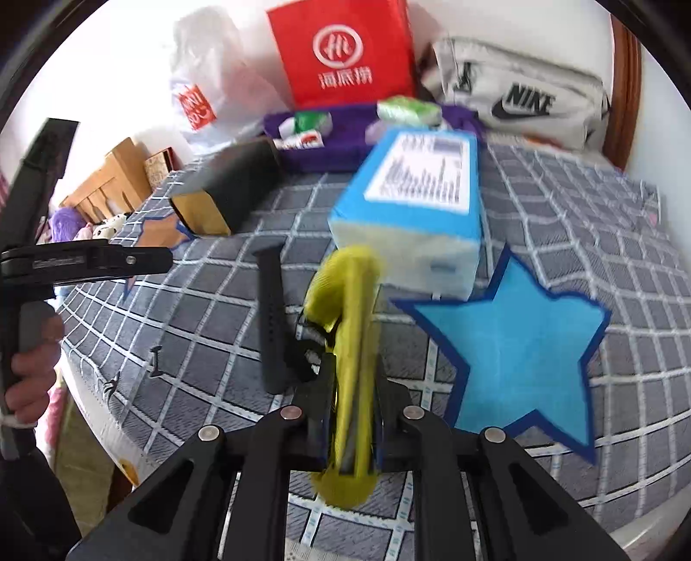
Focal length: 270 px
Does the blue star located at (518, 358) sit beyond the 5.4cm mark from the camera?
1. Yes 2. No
1
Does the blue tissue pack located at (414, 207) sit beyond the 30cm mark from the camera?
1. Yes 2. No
2
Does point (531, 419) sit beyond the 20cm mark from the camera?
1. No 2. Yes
1
